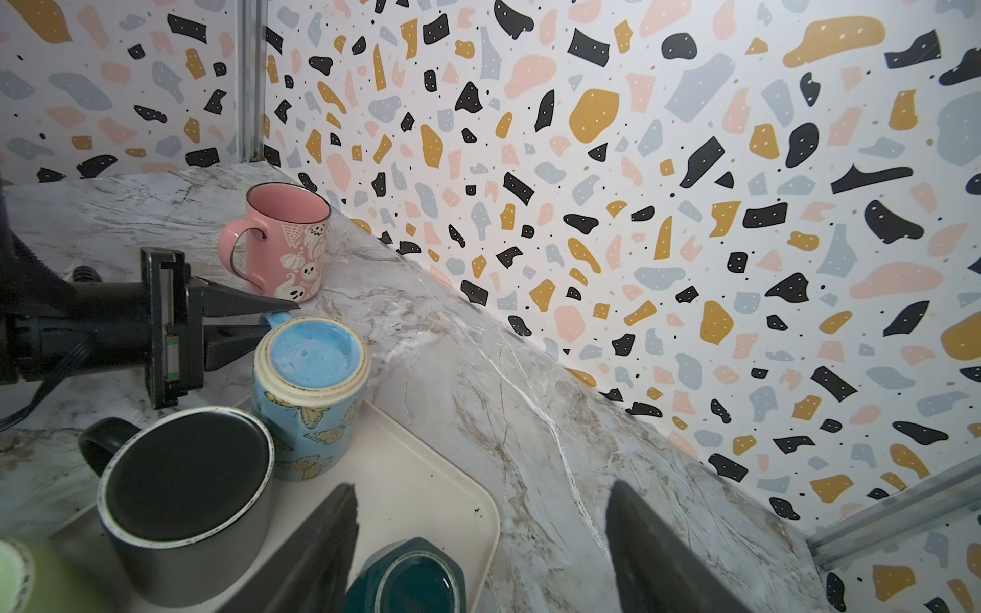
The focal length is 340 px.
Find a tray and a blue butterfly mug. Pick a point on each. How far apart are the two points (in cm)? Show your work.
Tray: at (420, 496), depth ≈ 33.8 cm
Blue butterfly mug: at (311, 362), depth ≈ 26.5 cm
Offset across the image ≈ 15.2 cm
Depth offset = 33.8 − 26.5 = 7.3 cm
Total distance = √(offset across the image² + depth offset²) = √(15.2² + 7.3²) = 16.9 cm
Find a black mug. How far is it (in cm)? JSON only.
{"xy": [185, 473], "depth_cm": 20.1}
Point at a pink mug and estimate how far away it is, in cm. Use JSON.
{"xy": [298, 239], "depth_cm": 39.6}
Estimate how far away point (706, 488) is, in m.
0.512
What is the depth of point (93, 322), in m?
0.213
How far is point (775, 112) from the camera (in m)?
0.393
